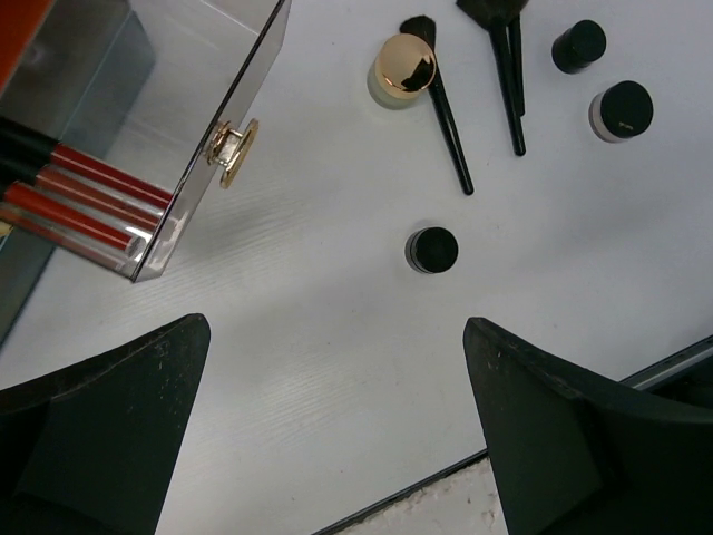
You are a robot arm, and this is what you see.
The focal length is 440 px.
How much more forward travel do the fingers need to be level with the brush at pixel <421, 27>? In centimeters, please. Digits only.
39.2
Figure out whether the gold-lidded jar at pixel <402, 73> lies left or right of the hand.
right
how far sideways is the gold knob at pixel <228, 147> from the tool tip
In centimeters, please.
left by 5.8
